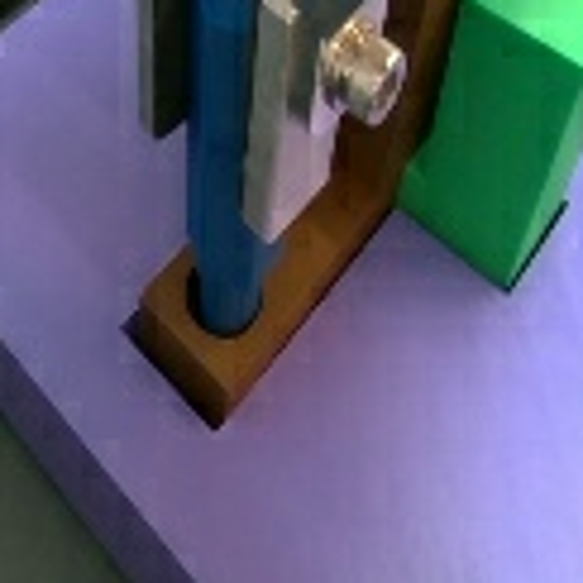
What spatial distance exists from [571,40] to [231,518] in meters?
0.107

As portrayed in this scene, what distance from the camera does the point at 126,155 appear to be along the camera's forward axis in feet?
0.718

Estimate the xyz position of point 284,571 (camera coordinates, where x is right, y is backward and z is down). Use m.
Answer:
(-0.002, -0.165, 0.046)

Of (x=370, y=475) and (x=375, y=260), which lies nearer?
(x=370, y=475)

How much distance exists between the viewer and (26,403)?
19.9cm

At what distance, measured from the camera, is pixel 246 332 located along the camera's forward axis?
0.182m

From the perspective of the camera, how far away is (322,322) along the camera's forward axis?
0.196 metres

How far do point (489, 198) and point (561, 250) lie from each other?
0.105ft

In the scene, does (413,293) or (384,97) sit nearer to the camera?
(384,97)

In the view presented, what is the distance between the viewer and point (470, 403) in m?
0.188

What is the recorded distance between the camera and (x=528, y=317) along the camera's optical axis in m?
0.202

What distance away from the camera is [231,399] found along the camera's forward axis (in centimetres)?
17.8

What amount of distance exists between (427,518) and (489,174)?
6.4 centimetres

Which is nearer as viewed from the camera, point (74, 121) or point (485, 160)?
point (485, 160)

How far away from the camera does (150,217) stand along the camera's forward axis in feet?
0.683

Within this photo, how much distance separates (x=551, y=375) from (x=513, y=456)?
0.022 meters

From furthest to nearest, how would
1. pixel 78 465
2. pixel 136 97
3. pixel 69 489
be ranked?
1. pixel 136 97
2. pixel 69 489
3. pixel 78 465

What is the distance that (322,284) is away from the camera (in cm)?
19.6

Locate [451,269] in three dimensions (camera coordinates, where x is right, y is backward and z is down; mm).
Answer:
(42, -207, -4)

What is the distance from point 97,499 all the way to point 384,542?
0.075 m

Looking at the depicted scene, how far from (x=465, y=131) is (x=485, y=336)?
3.9 cm

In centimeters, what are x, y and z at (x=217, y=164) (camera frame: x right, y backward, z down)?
(-1.5, -14.9, -1.9)

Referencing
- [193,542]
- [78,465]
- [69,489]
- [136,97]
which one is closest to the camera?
[193,542]
